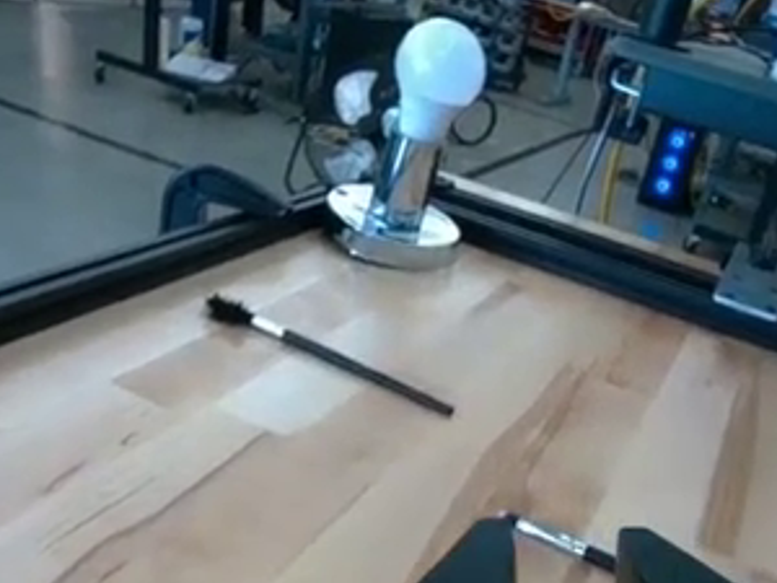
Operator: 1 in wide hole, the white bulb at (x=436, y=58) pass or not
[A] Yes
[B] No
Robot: B
